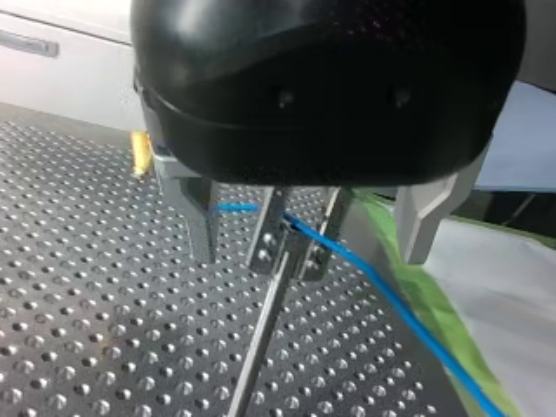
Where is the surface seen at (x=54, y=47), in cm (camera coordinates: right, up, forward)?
(-42.2, 30.3, 100.5)

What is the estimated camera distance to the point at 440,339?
0.40 m

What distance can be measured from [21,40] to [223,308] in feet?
2.83

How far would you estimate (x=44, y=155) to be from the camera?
19.77 inches

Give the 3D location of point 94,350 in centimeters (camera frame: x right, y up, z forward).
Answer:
(-10.0, -7.7, 28.4)

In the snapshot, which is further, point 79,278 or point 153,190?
point 153,190

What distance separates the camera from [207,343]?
316 mm

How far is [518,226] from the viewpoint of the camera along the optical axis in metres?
1.13

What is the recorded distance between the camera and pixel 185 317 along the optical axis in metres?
0.34

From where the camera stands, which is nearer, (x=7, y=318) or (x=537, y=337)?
(x=7, y=318)

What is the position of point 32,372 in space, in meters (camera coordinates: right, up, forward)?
(-0.121, -0.081, 0.257)

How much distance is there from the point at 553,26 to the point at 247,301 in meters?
1.00

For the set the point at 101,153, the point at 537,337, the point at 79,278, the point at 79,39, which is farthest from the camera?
the point at 79,39

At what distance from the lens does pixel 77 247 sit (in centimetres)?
37.2

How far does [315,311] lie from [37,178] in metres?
0.27

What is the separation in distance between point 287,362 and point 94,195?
23.9 centimetres

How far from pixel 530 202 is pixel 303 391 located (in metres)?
0.96

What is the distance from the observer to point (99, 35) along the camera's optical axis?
1011mm

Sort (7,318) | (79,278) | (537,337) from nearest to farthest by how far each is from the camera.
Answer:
1. (7,318)
2. (79,278)
3. (537,337)

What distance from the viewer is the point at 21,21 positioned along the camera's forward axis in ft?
3.21

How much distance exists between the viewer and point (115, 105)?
106.0cm

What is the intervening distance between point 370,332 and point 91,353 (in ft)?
0.64

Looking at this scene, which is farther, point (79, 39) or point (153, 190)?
point (79, 39)
